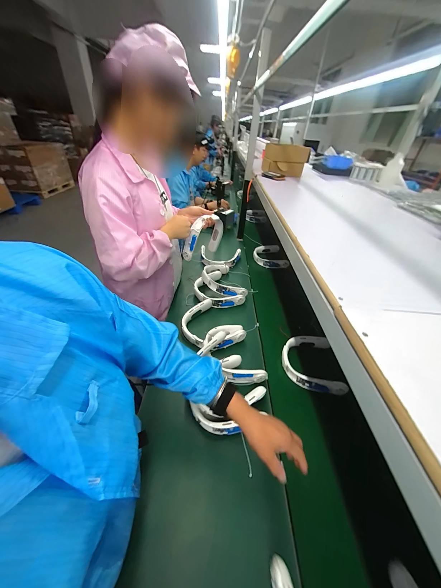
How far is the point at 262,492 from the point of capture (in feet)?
1.621

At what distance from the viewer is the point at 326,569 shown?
39.5 cm

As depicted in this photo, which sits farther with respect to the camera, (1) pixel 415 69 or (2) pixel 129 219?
(1) pixel 415 69

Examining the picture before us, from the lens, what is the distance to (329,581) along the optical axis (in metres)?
0.381

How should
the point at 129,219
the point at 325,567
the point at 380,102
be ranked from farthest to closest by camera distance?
the point at 380,102 → the point at 129,219 → the point at 325,567

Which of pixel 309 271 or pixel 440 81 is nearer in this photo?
pixel 309 271

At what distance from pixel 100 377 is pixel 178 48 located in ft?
2.671

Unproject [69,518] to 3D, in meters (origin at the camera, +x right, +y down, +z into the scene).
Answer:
(-0.141, 0.210, 0.202)

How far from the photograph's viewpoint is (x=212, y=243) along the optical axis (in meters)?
1.075

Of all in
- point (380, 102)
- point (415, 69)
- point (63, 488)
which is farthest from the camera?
point (380, 102)

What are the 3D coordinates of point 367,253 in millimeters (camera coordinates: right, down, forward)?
(411, -113, 607)

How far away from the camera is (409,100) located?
1375mm

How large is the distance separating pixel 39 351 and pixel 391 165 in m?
1.683

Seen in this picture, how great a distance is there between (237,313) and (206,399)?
61.8cm

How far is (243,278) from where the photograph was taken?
4.033 feet

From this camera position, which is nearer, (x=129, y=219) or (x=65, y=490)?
(x=65, y=490)

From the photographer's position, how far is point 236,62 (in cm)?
121.9

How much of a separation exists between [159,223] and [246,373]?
1.930ft

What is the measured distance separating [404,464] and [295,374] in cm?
51.4

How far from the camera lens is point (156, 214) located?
0.750 metres

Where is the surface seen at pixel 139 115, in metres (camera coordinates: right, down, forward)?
(-0.241, -0.529, 0.645)

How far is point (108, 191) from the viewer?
0.589m

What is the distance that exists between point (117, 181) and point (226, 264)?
0.722 m
